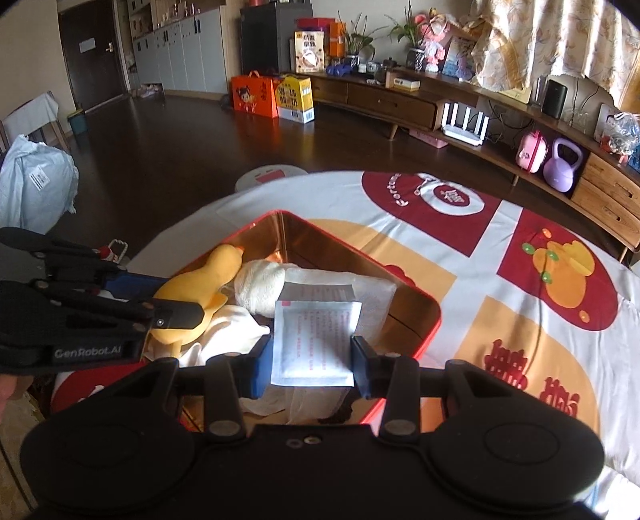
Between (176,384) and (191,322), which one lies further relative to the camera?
(191,322)

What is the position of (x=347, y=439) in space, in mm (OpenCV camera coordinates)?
(7, 34, 54)

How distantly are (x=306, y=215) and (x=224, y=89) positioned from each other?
2680 mm

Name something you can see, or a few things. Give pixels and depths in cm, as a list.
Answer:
- white packet (315, 340): 14.3 cm
- tin (417, 320): 23.7 cm
- counter (500, 248): 34.0 cm

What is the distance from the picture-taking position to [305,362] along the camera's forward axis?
5.48 inches

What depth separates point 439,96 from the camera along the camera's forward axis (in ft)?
4.495

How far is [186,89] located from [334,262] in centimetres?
354.2

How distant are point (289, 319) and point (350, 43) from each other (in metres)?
2.252

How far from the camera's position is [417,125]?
1.484 m

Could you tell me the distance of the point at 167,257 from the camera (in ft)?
1.110

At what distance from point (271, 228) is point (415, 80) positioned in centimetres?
164.2

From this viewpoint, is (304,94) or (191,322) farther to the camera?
(304,94)

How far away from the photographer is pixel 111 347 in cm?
10.0

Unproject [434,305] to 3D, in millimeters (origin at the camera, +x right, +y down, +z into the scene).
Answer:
(89, 24, 208)

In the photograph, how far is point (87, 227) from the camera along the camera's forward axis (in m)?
1.282

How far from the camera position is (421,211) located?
0.389 metres

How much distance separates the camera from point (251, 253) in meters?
0.292

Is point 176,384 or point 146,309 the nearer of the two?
point 176,384
